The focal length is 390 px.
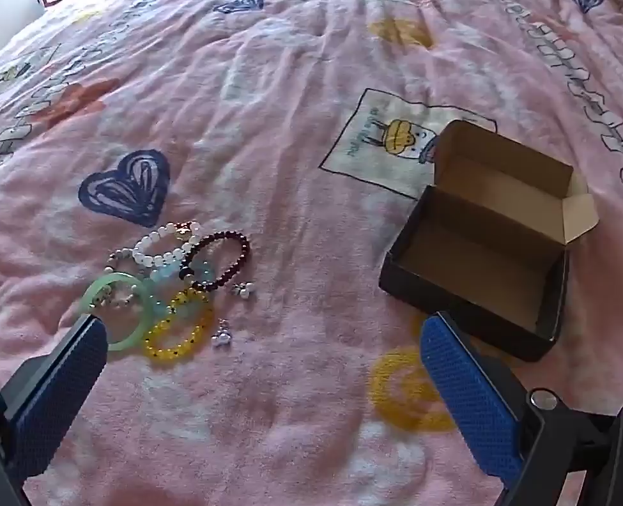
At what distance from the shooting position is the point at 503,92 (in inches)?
18.84

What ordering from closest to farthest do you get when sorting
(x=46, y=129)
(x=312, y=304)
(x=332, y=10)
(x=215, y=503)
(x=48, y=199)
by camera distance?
(x=215, y=503)
(x=312, y=304)
(x=48, y=199)
(x=46, y=129)
(x=332, y=10)

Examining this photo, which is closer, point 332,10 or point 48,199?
point 48,199

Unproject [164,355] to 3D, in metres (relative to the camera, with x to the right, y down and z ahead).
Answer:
(-0.119, 0.088, 0.303)

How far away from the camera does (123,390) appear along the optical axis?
0.279 meters

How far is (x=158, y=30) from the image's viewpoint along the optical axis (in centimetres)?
67.4

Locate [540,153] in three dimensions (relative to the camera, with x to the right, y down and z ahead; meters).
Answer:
(0.263, -0.102, 0.379)

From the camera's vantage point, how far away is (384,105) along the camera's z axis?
477 mm

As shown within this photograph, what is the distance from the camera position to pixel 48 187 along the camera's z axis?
41.8 cm

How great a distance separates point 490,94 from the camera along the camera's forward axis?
478mm

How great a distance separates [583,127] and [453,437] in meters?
0.437

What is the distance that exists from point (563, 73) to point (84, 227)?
73.7 centimetres

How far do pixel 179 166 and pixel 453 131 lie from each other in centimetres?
31.7

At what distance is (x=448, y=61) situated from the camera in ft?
1.747

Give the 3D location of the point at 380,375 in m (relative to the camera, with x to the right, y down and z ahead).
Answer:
(0.054, 0.094, 0.287)

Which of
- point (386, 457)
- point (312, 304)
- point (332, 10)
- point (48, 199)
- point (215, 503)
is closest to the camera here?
point (215, 503)

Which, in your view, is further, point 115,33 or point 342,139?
point 115,33

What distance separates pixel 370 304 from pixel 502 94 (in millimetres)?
375

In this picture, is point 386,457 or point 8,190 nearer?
point 386,457

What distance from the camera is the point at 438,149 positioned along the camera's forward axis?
353mm

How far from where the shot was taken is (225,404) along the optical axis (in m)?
0.278

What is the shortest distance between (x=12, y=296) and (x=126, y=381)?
0.182m

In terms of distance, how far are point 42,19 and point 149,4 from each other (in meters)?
0.456
